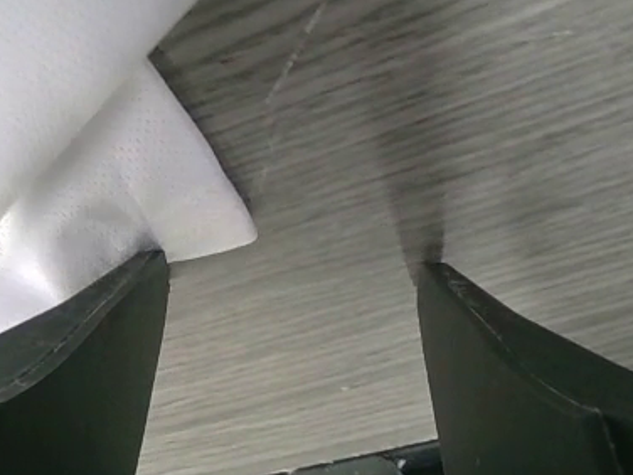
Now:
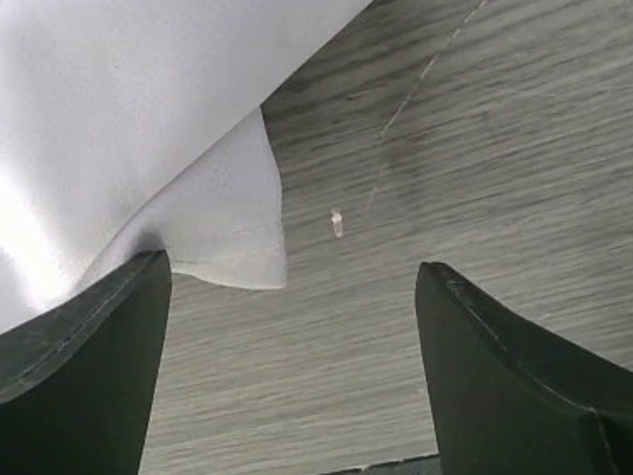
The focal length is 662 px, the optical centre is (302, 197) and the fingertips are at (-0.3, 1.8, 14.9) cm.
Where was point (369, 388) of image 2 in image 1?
[286, 389]
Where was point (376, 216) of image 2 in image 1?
[272, 199]
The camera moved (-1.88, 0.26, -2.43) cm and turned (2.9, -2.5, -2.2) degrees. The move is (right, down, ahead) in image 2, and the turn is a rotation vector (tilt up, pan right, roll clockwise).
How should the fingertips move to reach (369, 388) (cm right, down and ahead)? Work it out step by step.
Match in image 1: (286, 389)
Lens distortion: small
With the camera's turn undone = (286, 389) rotated by (-2.9, 2.5, 2.2) degrees = (307, 426)
Disparity in x = 307 − 369 = -62 px
Pixels from centre = 307 − 302 = 5 px
Depth = (focal length × move right − pixels from centre × move ahead) ÷ disparity = (662 × (-1.88) − 5 × (-2.43)) ÷ (-62) = (-1244.56 − (-12.15)) ÷ (-62) = -1232.41 ÷ (-62) = 19.9 cm
Right of the camera = (x − centre x) × depth ÷ focal length = (369 − 302) × 19.9 ÷ 662 = 2.0 cm
Down from the camera = (y − centre y) × depth ÷ focal length = (388 − 197) × 19.9 ÷ 662 = 5.7 cm
Offset = (right, down, depth) − fingertips = (2.0, 5.7, 19.9) − (-0.3, 1.8, 14.9) = (2.3, 3.9, 5.0) cm
Between the fingers? no
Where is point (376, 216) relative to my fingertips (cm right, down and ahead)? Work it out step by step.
Match in image 1: (272, 199)
Lens distortion: small
With the camera's turn undone = (272, 199) rotated by (-2.9, 2.5, 2.2) degrees = (300, 232)
Disparity in x = 300 − 376 = -76 px
Pixels from centre = 300 − 302 = -2 px
Depth = (focal length × move right − pixels from centre × move ahead) ÷ disparity = (662 × (-1.88) − (-2) × (-2.43)) ÷ (-76) = (-1244.56 − 4.86) ÷ (-76) = -1249.42 ÷ (-76) = 16.4 cm
Right of the camera = (x − centre x) × depth ÷ focal length = (376 − 302) × 16.4 ÷ 662 = 1.8 cm
Down from the camera = (y − centre y) × depth ÷ focal length = (216 − 197) × 16.4 ÷ 662 = 0.5 cm
Offset = (right, down, depth) − fingertips = (1.8, 0.5, 16.4) − (-0.3, 1.8, 14.9) = (2.1, -1.3, 1.5) cm
Between the fingers? no
